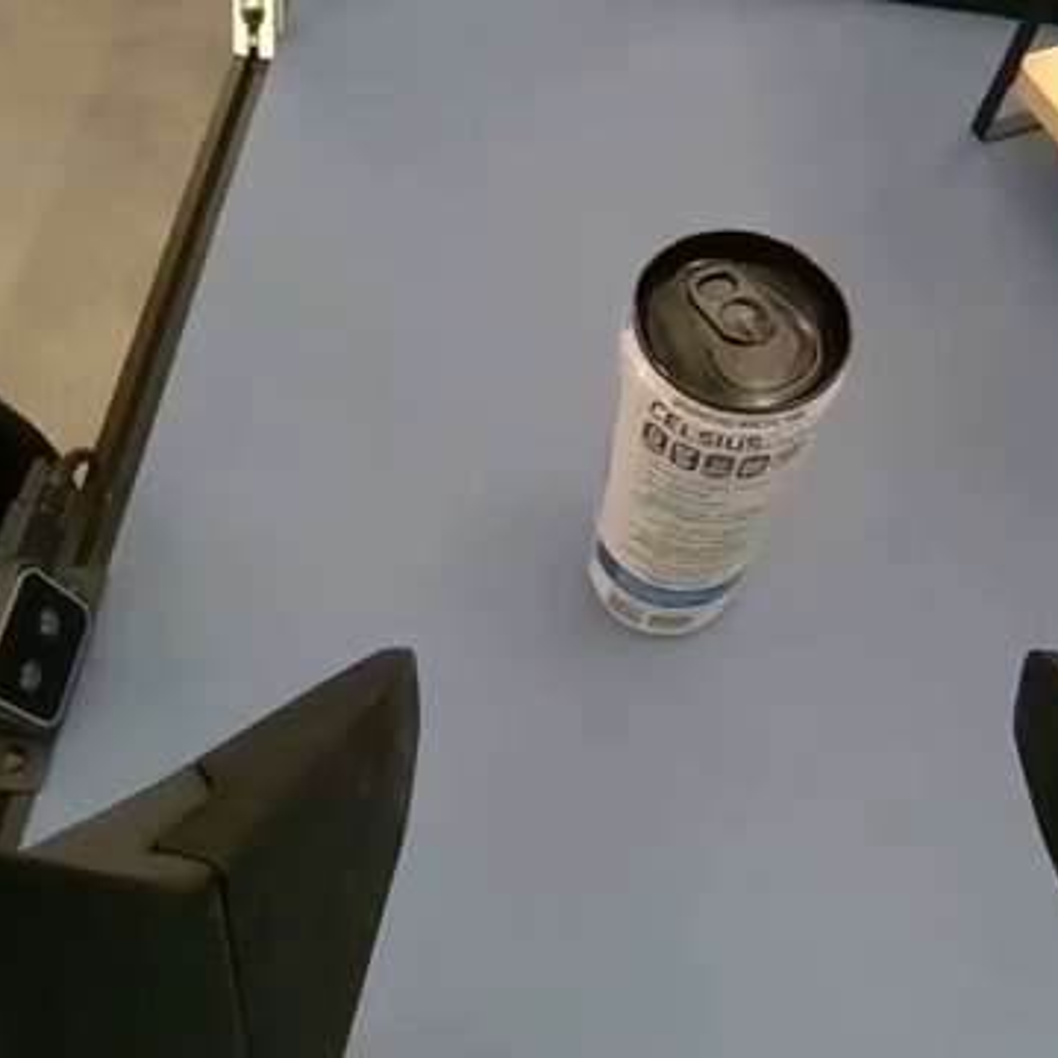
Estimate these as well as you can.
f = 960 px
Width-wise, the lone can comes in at 48 millimeters.
